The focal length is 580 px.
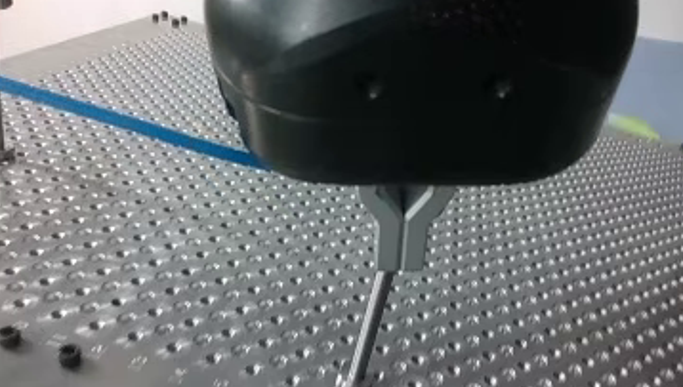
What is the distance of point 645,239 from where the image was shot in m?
0.509

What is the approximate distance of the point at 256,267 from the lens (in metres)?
0.355

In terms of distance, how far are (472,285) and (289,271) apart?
126mm

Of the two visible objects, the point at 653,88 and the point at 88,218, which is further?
the point at 653,88

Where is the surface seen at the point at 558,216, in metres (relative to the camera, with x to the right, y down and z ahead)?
(0.193, 0.020, 0.513)

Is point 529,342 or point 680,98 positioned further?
point 680,98

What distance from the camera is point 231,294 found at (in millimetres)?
330

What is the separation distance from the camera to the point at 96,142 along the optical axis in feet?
1.533

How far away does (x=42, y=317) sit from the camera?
284 mm

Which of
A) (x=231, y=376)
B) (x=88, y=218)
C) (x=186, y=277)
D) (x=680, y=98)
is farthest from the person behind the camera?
(x=680, y=98)

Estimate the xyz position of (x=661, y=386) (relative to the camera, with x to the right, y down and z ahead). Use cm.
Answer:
(18.5, 11.1, 32.8)

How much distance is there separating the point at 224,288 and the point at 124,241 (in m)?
0.073

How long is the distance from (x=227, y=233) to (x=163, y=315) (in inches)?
3.60

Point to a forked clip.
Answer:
(403, 220)

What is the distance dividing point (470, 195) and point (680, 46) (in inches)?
34.90

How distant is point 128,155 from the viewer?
1.499ft

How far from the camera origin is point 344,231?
41.6cm

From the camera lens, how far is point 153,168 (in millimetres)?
444
